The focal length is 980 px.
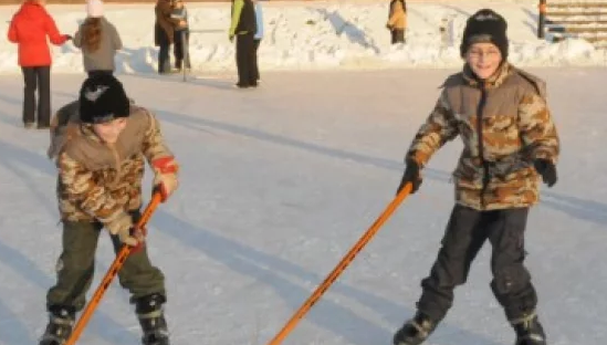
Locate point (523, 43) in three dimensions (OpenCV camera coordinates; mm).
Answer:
(4169, -2439, 18464)

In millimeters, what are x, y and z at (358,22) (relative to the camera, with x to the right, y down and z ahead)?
(1183, -3191, 20921)

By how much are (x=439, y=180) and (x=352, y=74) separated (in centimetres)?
853

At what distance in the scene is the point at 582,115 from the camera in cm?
1097

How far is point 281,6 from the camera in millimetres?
23287

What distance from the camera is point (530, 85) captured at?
3.70 m

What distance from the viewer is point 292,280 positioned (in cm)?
528

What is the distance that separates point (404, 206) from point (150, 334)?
3146 mm

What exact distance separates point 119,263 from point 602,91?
1063 cm

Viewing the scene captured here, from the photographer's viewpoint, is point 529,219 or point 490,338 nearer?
point 490,338

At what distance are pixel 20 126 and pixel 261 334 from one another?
23.5 ft

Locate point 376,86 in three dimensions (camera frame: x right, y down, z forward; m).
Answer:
(1.07, -1.25, 14.30)

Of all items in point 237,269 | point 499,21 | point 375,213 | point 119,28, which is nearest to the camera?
point 499,21

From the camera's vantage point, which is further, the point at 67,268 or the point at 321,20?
the point at 321,20

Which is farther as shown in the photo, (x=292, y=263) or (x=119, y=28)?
(x=119, y=28)

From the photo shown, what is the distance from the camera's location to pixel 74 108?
386 centimetres

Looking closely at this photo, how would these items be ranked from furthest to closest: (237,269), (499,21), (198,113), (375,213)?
(198,113) → (375,213) → (237,269) → (499,21)

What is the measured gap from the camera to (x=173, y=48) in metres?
18.3

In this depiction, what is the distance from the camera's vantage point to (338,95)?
1326cm

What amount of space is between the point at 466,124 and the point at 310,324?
4.34ft

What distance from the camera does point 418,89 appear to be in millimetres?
14048

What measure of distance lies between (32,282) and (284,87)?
9.30m

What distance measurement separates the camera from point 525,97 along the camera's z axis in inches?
145
